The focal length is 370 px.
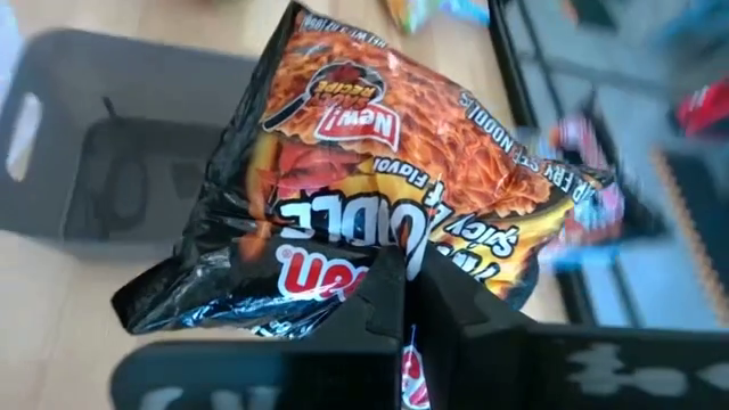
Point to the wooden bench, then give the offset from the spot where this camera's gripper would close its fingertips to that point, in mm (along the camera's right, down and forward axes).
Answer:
[68, 330], offset (-197, 62, 123)

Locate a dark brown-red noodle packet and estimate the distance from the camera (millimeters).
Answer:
[365, 195], 107 millimeters

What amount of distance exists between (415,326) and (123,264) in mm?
250

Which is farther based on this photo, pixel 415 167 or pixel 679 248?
pixel 679 248

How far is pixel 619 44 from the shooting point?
2.355 metres

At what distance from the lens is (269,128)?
0.116 m

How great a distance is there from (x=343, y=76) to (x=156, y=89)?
230mm

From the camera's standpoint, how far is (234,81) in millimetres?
290

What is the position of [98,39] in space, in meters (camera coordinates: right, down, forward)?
(-0.173, -0.107, 0.239)

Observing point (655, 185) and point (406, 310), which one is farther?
point (655, 185)

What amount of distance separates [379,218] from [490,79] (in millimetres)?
444

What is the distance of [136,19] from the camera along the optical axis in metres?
0.344

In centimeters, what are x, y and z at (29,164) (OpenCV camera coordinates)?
(-19.3, -2.2, 21.2)

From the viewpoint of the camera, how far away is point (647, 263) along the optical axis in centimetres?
162.4

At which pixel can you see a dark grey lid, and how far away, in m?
[103, 148], 0.287 m

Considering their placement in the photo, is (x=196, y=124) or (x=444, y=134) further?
(x=196, y=124)

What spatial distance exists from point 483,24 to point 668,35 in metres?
3.048

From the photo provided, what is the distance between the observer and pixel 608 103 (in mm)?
2040

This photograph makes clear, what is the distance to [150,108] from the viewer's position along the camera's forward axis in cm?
29.9

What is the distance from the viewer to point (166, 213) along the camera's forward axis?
28.2 cm
